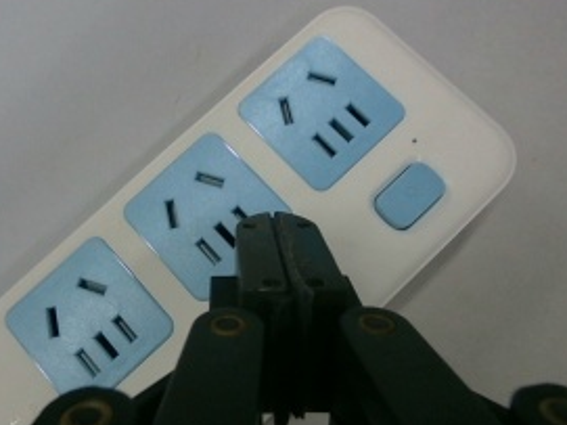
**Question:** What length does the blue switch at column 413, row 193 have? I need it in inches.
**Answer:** Looks like 0.7 inches.

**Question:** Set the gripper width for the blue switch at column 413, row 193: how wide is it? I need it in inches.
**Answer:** Maybe 0.5 inches.

